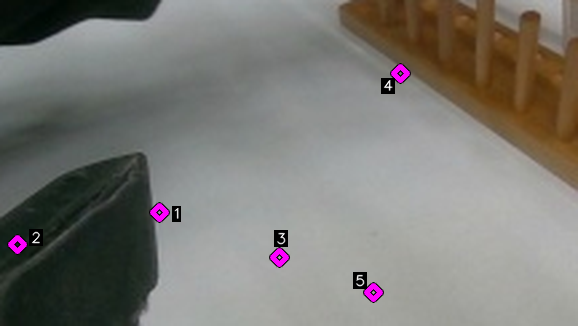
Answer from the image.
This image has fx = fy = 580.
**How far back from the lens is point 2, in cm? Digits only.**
6.9

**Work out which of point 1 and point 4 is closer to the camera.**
point 1

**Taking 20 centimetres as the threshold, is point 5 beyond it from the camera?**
Yes.

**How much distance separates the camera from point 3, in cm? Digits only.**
27.6

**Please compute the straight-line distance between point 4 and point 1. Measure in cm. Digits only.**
16.7

